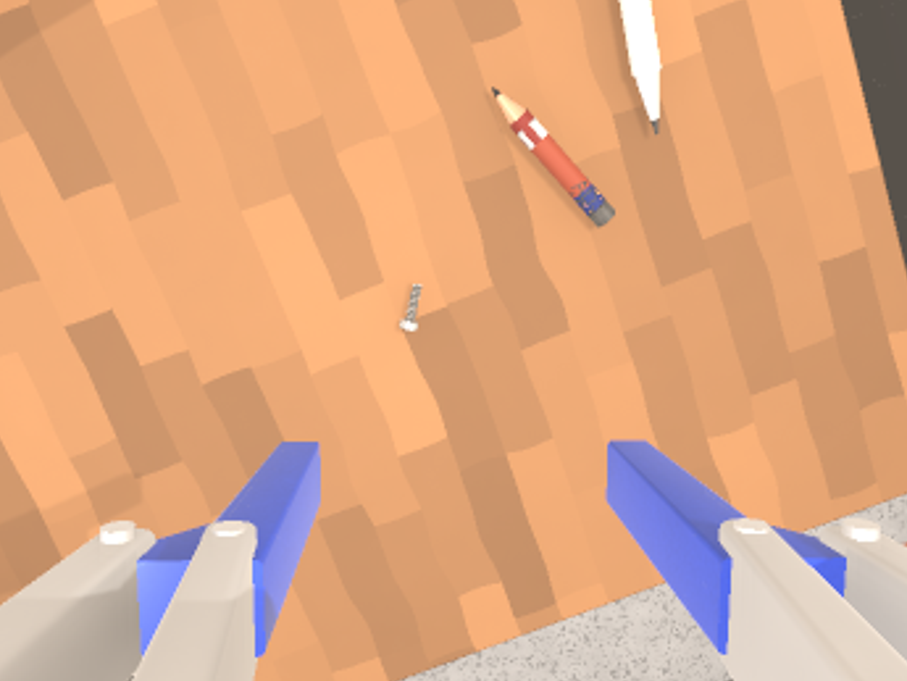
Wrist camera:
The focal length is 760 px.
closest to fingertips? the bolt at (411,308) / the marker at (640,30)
the bolt
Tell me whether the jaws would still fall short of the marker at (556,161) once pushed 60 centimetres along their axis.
nope
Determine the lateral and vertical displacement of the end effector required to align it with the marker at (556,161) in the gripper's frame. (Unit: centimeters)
right 7.0 centimetres, up 9.4 centimetres
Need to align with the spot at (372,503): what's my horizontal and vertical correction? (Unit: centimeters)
left 3.8 centimetres, down 11.6 centimetres
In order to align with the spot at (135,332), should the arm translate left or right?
left
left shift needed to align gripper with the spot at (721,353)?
nope
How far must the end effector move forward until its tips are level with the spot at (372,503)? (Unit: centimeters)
30.8 centimetres
